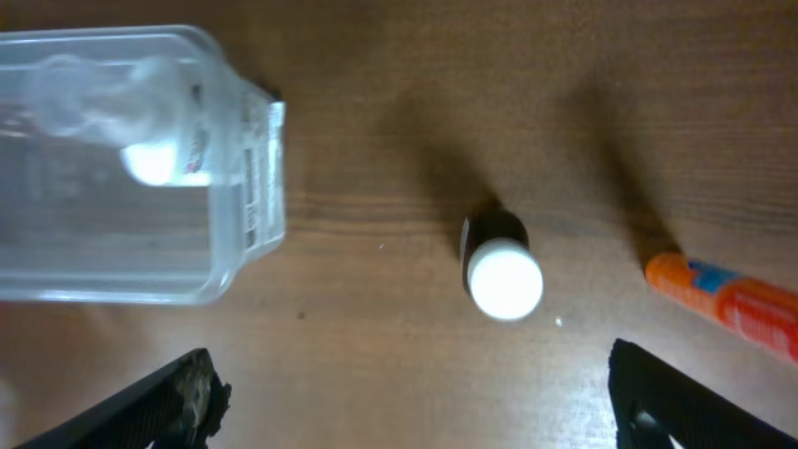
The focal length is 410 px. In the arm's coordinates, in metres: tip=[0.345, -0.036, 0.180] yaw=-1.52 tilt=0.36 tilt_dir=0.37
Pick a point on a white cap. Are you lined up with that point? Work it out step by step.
White cap: at (505, 276)
Where the gripper would land: (429, 251)
Offset right in the image ≈ 0.036 m
Offset up in the image ≈ 0.007 m (measured in the arm's xy plane; from this camera angle, the point appears below the landing spot)
Image right, in the arm's axes = (cos(yaw), sin(yaw)) = (cos(-1.52), sin(-1.52)) = (0.051, -0.999)
Image up, in the arm's axes = (-sin(yaw), cos(yaw)) = (0.999, 0.051)
Move = offset right × image right + offset up × image up = 0.036 × (0.051, -0.999) + 0.007 × (0.999, 0.051) = (0.009, -0.036) m
Goal = tip + move = (0.345, -0.036) + (0.009, -0.036) = (0.354, -0.072) m
Length of the move = √(0.009² + (-0.036)²) = 0.037 m
Lined up (within 0.02 m)? 0.037 ≥ 0.02, so no
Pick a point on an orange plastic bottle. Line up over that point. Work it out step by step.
Orange plastic bottle: at (754, 307)
Where the gripper would land: (429, 251)
Offset right in the image ≈ 0.143 m
Offset up in the image ≈ -0.006 m
Image right, in the arm's axes = (cos(yaw), sin(yaw)) = (cos(-1.52), sin(-1.52)) = (0.051, -0.999)
Image up, in the arm's axes = (-sin(yaw), cos(yaw)) = (0.999, 0.051)
Move = offset right × image right + offset up × image up = 0.143 × (0.051, -0.999) + (-0.006) × (0.999, 0.051) = (0.001, -0.143) m
Goal = tip + move = (0.345, -0.036) + (0.001, -0.143) = (0.346, -0.179) m
Length of the move = √(0.001² + (-0.143)²) = 0.143 m
Lined up before the move (within 0.02 m)? 0.143 ≥ 0.02, so no
